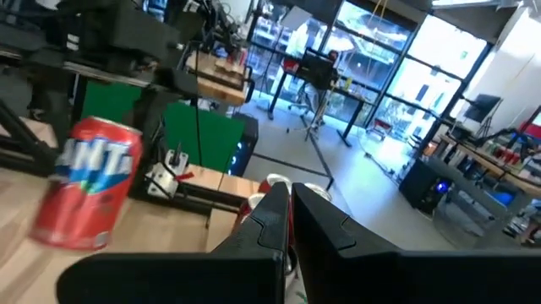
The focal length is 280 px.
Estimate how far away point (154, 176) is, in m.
0.57
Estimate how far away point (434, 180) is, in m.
3.00
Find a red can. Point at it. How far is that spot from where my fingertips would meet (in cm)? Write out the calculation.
Where the fingertips would meet: pixel (295, 196), depth ≈ 10.9 cm
Red can: pixel (90, 178), depth ≈ 24.1 cm
Ahead = object depth − fingertip depth = 24.1 − 10.9 = 13.2 cm
Right of the fingertips ≈ -16.8 cm
Down from the fingertips ≈ 0.8 cm
Straight-line distance = √(ahead² + right² + down²) = √(13.2² + (-16.8)² + 0.8²) = 21.4 cm
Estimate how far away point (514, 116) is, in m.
3.66
